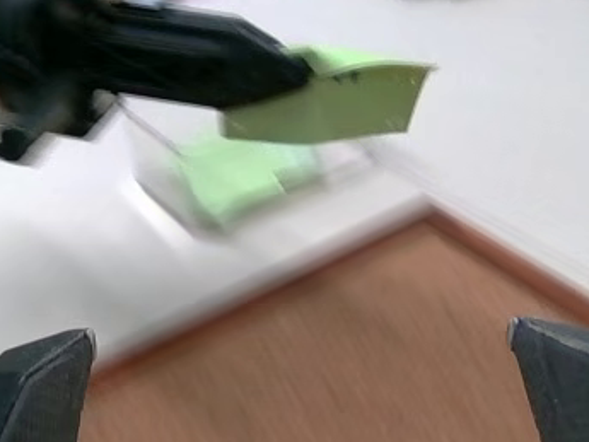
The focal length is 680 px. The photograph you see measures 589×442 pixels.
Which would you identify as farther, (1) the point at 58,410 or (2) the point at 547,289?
(2) the point at 547,289

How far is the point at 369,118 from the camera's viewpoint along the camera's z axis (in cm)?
22.8

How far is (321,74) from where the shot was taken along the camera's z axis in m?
0.218

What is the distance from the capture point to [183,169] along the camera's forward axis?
424 mm

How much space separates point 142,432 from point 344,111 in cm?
15.0

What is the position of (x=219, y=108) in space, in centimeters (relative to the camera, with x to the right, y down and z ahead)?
(-2.5, -3.7, 22.5)

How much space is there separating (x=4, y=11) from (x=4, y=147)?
0.138 feet

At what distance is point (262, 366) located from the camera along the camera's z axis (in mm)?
295

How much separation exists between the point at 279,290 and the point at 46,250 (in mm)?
154

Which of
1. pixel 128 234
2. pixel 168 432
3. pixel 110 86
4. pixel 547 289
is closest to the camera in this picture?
pixel 110 86

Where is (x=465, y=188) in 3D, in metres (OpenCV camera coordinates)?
(0.104, -0.019, 0.426)

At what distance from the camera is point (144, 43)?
0.724 ft

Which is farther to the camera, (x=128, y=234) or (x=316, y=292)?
(x=128, y=234)

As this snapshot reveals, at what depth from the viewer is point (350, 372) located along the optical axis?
0.954 feet

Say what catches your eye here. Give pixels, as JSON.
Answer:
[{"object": "clear box", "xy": [244, 178]}]

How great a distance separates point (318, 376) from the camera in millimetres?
289

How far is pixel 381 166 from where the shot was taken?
17.88 inches

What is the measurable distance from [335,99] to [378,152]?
0.803 feet
